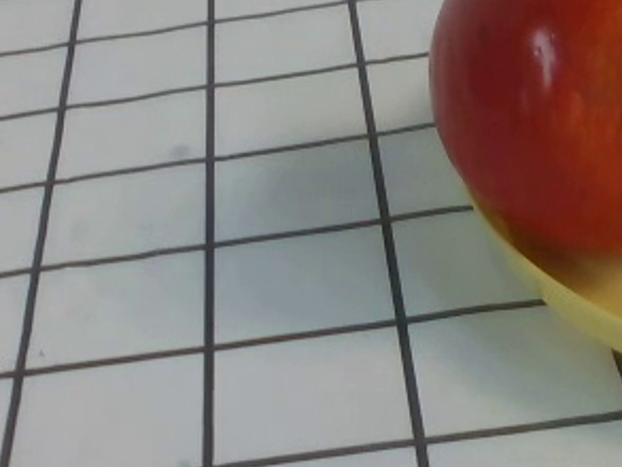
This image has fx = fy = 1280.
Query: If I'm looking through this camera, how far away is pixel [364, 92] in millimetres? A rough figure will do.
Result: 398
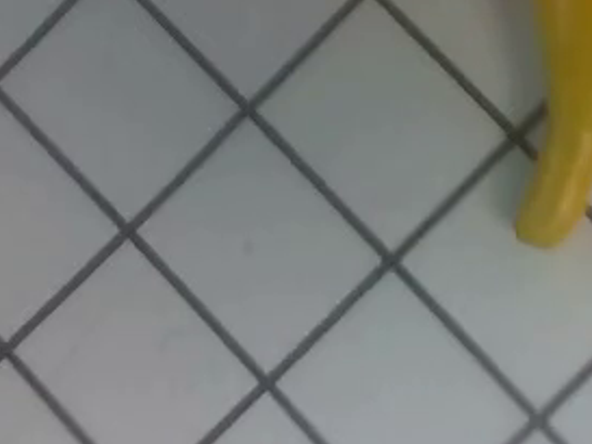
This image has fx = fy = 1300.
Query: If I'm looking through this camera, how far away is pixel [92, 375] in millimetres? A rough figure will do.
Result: 306
